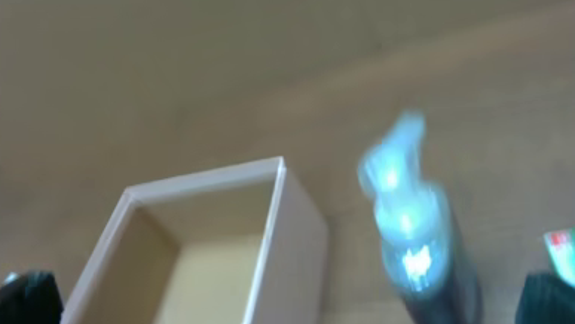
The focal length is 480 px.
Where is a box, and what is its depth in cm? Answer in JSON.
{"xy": [192, 306], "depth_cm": 47.9}
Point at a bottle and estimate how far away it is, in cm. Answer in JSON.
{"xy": [430, 269], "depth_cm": 28.4}
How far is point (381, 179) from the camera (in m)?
0.270
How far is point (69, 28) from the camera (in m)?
0.703
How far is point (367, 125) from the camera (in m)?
0.564
